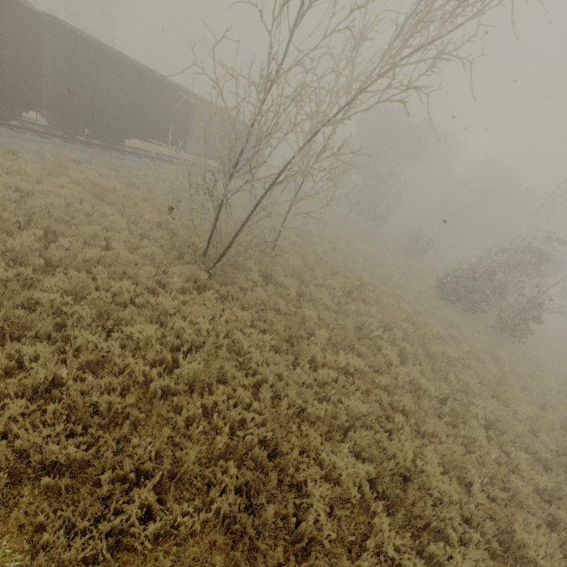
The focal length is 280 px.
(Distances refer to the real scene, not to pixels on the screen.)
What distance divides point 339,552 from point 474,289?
19.3 metres

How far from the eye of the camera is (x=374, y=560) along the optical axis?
408 cm

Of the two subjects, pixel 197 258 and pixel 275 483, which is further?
pixel 197 258

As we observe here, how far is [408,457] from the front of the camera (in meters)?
5.90

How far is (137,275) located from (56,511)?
561 centimetres

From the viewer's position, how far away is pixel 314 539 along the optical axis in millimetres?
4141

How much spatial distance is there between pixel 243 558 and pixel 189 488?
1233mm

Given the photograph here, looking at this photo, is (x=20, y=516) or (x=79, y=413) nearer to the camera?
(x=20, y=516)

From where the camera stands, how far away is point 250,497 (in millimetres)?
4445

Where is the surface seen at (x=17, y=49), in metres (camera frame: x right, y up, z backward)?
(-10.59, 9.32, -11.27)

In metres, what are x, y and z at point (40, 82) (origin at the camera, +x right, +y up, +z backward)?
(-10.59, 8.74, -12.34)

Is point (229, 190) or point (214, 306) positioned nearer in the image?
point (214, 306)

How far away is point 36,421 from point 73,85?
15985 mm

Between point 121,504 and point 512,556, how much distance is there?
6.96 metres

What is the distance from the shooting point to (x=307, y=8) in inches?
281

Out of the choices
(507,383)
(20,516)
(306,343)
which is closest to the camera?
(20,516)

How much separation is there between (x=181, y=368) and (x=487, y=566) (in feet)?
21.0

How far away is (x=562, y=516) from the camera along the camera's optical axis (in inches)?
244

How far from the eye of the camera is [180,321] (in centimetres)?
643

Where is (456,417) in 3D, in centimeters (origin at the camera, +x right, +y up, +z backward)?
(496, -385, -812)

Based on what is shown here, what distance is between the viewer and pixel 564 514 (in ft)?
20.6

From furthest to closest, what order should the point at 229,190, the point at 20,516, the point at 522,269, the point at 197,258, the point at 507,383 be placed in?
the point at 522,269 → the point at 507,383 → the point at 197,258 → the point at 229,190 → the point at 20,516

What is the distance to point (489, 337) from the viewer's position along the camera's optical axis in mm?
16578
